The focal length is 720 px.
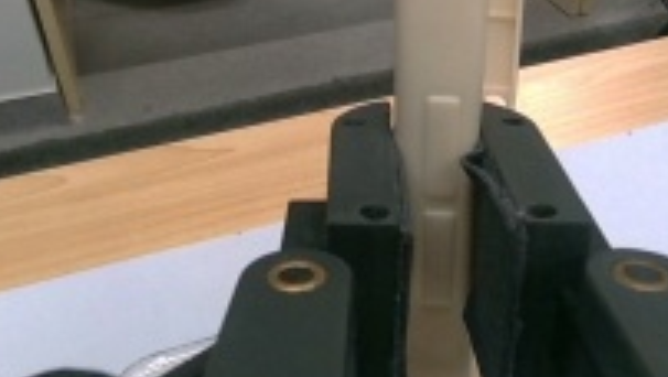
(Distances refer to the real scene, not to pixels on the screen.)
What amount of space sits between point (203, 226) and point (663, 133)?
232mm

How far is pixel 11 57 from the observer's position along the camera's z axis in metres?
1.293

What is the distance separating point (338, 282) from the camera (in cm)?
7.4

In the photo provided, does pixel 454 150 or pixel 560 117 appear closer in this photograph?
pixel 454 150

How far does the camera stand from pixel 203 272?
0.967 feet

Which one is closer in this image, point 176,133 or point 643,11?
point 176,133

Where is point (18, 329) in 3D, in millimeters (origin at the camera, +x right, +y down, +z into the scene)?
(-117, 52, 276)

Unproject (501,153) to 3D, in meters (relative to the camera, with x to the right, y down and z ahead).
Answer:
(0.022, -0.005, 0.092)

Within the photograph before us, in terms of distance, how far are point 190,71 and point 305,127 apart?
120.5 centimetres

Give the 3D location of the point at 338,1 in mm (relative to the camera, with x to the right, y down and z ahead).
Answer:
(12, -465, 1749)

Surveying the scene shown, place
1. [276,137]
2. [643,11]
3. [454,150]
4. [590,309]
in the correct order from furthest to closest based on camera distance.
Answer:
[643,11]
[276,137]
[454,150]
[590,309]

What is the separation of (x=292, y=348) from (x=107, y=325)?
231 millimetres

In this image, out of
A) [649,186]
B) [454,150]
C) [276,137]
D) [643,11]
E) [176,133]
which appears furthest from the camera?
[643,11]

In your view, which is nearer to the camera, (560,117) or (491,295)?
(491,295)

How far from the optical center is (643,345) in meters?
0.063

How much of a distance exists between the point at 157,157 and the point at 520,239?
322 millimetres

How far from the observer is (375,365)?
8.5 cm

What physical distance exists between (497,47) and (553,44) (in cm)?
158.5

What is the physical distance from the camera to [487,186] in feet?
0.288

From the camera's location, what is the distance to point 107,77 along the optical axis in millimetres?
1524

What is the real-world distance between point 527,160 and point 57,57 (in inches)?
53.69

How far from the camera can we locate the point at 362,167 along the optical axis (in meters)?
0.093

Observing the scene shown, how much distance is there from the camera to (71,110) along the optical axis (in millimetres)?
1411
